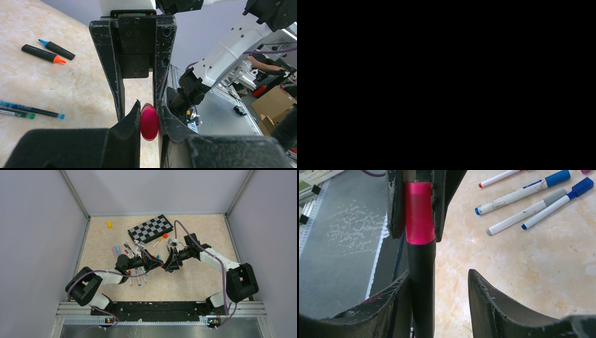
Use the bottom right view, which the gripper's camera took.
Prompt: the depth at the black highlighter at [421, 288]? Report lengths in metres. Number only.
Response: 0.122

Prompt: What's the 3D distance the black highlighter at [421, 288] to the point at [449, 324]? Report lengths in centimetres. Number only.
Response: 20.6

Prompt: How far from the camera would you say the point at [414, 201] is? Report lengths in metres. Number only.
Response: 0.103

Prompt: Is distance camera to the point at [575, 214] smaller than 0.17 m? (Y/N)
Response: N.

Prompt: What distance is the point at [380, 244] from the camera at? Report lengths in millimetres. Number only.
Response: 447

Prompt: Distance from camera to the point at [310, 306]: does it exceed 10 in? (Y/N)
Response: Y.

